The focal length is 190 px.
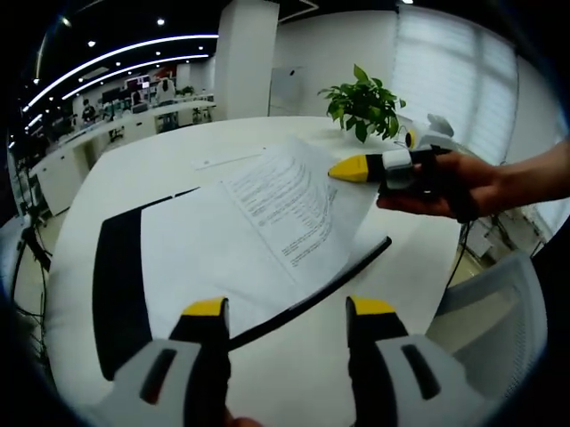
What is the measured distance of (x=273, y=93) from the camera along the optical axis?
10.273 feet

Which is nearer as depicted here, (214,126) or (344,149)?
(344,149)

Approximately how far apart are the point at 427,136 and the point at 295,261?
0.790 feet

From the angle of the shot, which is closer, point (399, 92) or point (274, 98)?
point (399, 92)

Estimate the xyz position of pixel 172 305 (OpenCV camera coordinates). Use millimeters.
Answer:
(-136, 109, 173)

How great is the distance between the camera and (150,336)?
134 mm

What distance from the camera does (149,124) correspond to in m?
1.53

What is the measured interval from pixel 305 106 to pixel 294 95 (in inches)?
11.79

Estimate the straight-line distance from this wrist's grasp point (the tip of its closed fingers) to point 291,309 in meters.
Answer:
0.10

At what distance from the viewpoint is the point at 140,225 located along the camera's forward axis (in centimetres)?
26.7

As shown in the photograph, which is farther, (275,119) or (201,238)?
(275,119)

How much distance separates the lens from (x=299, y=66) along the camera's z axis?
8.200 ft

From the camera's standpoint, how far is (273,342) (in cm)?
16.4

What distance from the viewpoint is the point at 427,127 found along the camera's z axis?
181 millimetres

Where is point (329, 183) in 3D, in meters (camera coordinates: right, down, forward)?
(0.054, -0.038, 0.229)

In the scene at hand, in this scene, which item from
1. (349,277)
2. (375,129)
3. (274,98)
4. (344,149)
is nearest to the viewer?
(349,277)

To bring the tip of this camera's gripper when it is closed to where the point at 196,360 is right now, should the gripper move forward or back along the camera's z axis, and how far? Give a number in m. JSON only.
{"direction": "back", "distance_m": 0.067}

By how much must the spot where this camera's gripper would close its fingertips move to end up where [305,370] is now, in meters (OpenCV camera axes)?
(0.015, 0.100, 0.024)

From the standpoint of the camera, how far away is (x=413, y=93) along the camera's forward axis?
5.015 ft

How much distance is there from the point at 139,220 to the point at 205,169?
224 millimetres

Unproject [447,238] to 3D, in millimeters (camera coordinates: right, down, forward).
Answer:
(377, 59, 318)

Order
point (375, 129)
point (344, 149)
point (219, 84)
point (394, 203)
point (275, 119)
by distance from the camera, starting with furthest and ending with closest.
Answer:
point (219, 84) > point (275, 119) > point (375, 129) > point (344, 149) > point (394, 203)

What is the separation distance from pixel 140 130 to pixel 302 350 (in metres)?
2.40

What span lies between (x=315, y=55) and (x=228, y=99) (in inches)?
62.19

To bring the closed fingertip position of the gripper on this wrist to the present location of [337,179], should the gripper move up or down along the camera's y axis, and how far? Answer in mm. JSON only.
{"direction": "up", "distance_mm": 101}

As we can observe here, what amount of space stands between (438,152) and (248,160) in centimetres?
45.7

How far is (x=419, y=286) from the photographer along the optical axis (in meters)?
0.22
